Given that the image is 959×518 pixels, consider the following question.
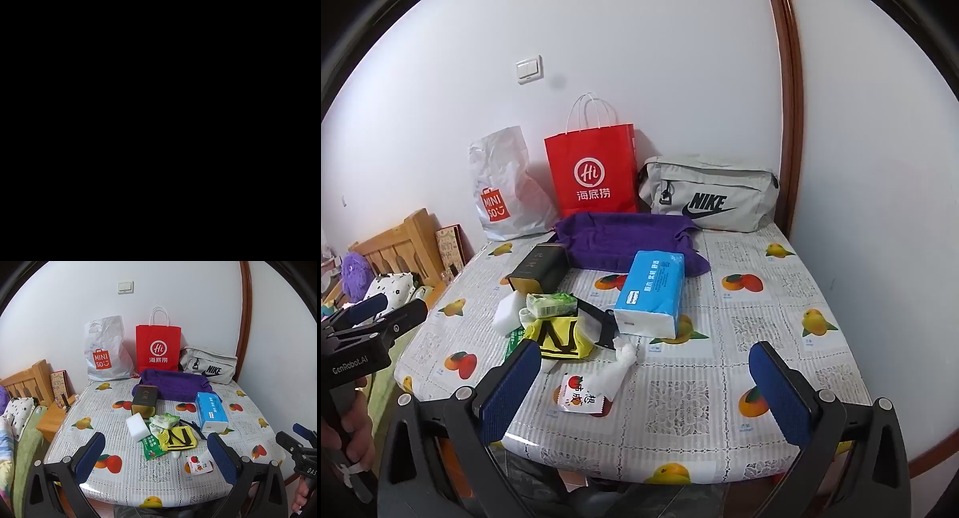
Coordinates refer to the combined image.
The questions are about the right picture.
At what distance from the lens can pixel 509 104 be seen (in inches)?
22.63

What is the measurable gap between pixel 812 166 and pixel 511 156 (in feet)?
2.789

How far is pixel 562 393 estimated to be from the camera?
0.287 metres

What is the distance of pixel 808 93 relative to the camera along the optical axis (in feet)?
1.511

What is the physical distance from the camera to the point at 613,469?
0.212 m

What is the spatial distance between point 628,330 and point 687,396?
0.451 feet

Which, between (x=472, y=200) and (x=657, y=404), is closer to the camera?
(x=657, y=404)

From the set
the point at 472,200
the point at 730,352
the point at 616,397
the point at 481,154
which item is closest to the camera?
the point at 616,397

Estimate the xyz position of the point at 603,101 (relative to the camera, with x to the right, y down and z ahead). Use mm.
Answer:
(-125, -503, 596)

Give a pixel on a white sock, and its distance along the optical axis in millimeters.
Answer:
(617, 368), 305 millimeters

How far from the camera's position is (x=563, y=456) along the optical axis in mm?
221

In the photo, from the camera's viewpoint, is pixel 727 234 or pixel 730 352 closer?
pixel 730 352

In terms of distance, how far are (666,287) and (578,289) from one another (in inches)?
7.64

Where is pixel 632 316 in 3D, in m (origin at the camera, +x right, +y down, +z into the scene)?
(-0.017, 0.065, 0.348)

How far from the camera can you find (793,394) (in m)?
0.065

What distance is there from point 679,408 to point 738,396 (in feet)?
0.257

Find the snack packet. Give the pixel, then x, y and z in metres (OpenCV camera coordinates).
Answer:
[578,396], at (-0.087, 0.164, 0.284)

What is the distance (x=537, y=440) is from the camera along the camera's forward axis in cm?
23.5

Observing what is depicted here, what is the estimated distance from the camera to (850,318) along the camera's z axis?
44.1cm
